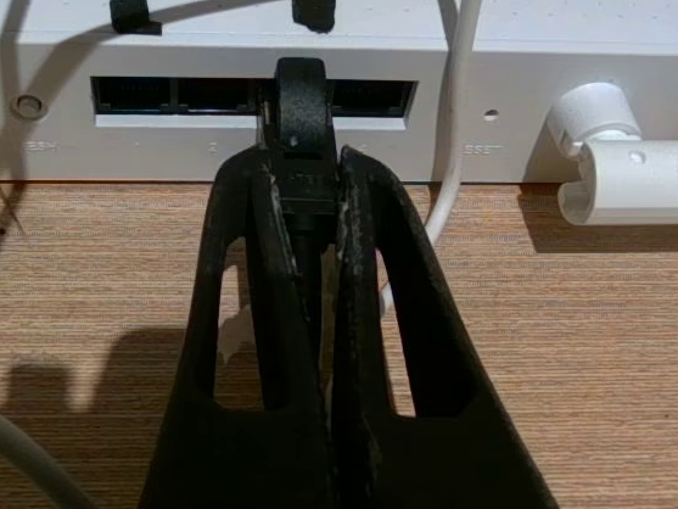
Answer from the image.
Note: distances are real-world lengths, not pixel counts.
Point (163, 337) to point (666, 104), how far? A rough figure will do.
Approx. 103 mm.

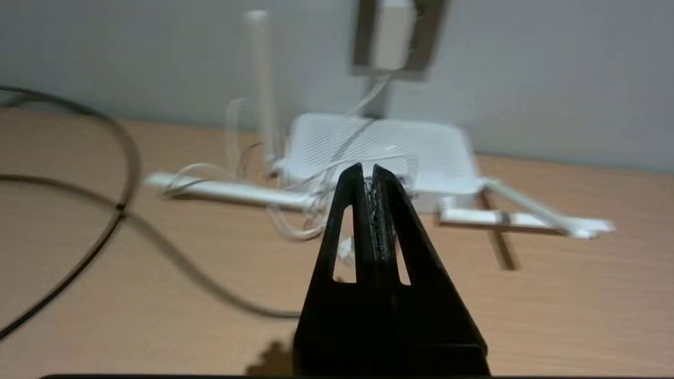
The router at (424, 149) to point (38, 86), how far? A rough figure will do.
Approx. 480 mm.

